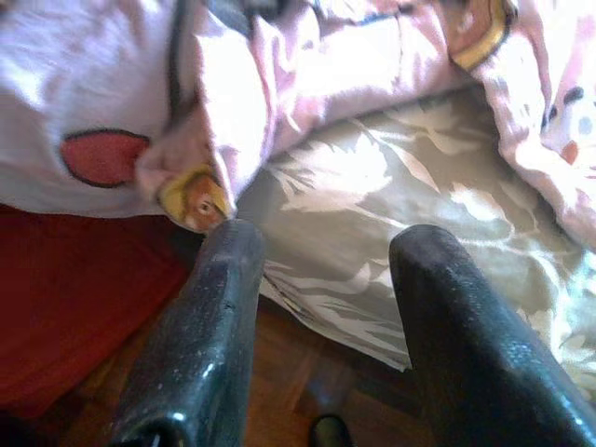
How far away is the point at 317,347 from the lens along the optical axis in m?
0.665

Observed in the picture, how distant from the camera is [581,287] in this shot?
28.1 centimetres

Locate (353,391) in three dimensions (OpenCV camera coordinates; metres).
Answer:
(0.089, 0.289, 0.647)

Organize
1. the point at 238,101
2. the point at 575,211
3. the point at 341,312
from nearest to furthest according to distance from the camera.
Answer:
1. the point at 238,101
2. the point at 575,211
3. the point at 341,312

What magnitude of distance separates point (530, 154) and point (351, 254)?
0.489 ft

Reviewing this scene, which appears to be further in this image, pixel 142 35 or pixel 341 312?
pixel 341 312

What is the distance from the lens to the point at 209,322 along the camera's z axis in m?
0.060

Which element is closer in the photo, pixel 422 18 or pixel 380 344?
pixel 422 18

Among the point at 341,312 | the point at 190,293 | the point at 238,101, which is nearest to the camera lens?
the point at 190,293

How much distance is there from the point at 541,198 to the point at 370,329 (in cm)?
19.1

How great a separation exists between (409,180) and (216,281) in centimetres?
24.3

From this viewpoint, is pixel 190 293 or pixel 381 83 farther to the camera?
pixel 381 83

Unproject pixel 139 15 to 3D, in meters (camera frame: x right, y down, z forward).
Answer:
(-0.100, -0.129, 0.231)

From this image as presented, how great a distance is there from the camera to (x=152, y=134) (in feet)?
0.858

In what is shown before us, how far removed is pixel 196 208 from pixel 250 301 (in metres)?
0.184

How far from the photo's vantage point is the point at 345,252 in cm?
29.8

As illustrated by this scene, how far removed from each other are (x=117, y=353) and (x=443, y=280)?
2.251 feet

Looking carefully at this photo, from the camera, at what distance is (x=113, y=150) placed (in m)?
0.264

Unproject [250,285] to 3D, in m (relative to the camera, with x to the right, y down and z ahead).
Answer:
(-0.010, 0.013, 0.077)

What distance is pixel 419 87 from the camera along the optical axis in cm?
28.8

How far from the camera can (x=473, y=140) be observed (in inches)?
11.62

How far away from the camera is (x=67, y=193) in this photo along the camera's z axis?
0.282 m

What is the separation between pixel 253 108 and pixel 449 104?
0.547 ft
